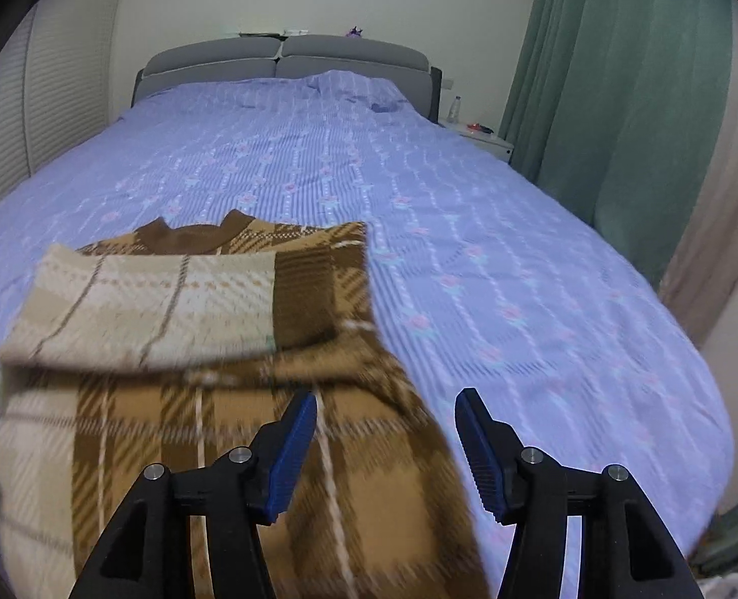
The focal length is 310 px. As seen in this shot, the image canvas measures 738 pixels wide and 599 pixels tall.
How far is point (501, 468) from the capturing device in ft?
0.222

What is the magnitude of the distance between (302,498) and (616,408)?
283 millimetres

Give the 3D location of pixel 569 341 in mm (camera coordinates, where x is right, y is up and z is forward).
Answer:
(200, -41, 264)

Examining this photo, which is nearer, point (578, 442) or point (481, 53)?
point (578, 442)

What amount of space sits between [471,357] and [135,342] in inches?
9.92

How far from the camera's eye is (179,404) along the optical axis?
0.168 m

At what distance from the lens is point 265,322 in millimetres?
205

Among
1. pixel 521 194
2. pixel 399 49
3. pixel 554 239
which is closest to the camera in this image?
pixel 554 239

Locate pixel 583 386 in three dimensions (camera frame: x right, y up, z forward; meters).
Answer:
(0.196, -0.079, 0.229)

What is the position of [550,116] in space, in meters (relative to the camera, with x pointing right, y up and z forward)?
(1.015, 1.068, 1.339)

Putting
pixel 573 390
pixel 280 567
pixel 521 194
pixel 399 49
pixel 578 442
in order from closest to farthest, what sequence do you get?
1. pixel 280 567
2. pixel 578 442
3. pixel 573 390
4. pixel 521 194
5. pixel 399 49

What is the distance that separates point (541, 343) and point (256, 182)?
16.03 inches

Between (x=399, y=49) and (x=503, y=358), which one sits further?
(x=399, y=49)

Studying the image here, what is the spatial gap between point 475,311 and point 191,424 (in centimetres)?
24.7

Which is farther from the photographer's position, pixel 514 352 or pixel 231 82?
pixel 231 82

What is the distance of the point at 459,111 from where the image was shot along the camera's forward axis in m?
1.854

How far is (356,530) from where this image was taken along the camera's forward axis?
0.447 ft

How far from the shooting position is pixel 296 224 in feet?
1.096

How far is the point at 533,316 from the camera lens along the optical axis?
0.281 m

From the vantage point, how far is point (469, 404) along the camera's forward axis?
0.097m

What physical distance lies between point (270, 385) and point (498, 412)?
0.160m

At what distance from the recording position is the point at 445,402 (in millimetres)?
204

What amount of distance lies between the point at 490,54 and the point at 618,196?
138.3cm
